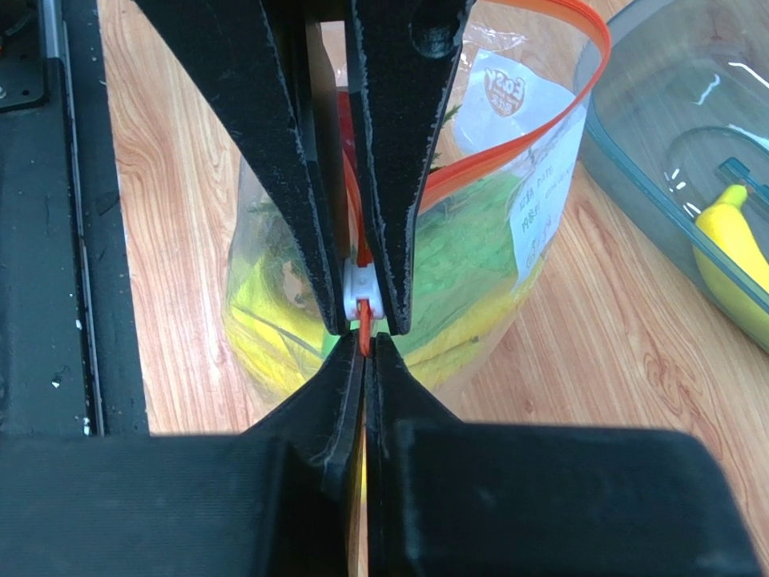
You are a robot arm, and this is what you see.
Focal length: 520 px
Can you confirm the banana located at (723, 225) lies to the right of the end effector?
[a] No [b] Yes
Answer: b
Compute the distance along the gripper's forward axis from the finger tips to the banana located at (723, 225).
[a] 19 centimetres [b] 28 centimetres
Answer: a
